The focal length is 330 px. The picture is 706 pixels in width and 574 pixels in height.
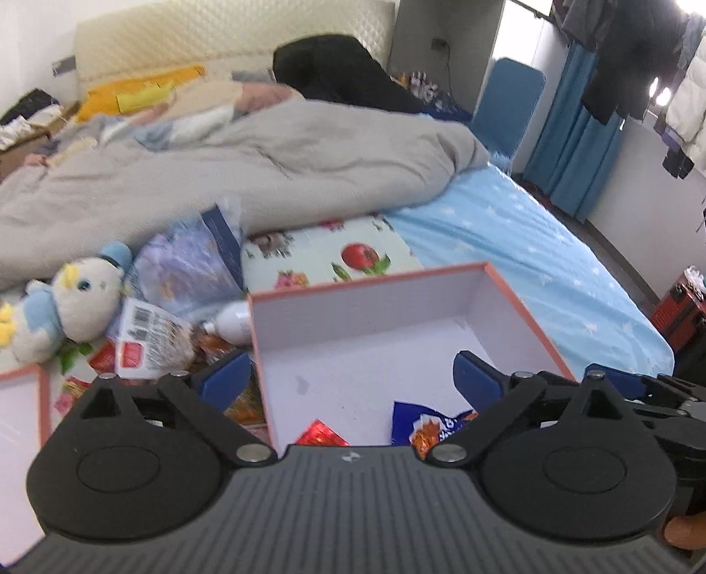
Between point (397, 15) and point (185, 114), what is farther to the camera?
point (397, 15)

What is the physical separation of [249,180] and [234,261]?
0.270 meters

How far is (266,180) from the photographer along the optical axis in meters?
0.640

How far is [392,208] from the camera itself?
0.699 m

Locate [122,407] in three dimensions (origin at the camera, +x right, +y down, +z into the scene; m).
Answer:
(-0.061, 0.033, 0.068)

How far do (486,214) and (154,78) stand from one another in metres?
1.605

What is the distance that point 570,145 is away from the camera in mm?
1764

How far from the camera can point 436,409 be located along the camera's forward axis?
41.2cm

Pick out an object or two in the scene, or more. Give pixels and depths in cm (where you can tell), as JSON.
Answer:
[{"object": "blue snack packet", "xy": [430, 426], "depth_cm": 37.2}, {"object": "plush bird", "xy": [73, 300], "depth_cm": 33.9}, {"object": "open pink-rimmed box", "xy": [521, 309], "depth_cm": 40.1}, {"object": "red packet", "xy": [321, 435], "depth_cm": 35.2}, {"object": "grey duvet", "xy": [264, 175], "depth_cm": 65.2}, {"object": "large clear blue bag", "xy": [189, 264]}]

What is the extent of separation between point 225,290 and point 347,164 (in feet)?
1.401

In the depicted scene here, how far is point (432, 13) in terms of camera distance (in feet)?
4.851

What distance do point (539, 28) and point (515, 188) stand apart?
1.427 metres

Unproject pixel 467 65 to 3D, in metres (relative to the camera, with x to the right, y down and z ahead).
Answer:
(0.689, -1.313, 1.566)

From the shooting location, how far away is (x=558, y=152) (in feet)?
6.220

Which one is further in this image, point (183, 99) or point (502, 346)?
point (183, 99)

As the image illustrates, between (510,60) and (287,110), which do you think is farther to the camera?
(510,60)

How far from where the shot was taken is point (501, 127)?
5.003ft

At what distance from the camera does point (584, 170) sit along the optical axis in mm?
1737
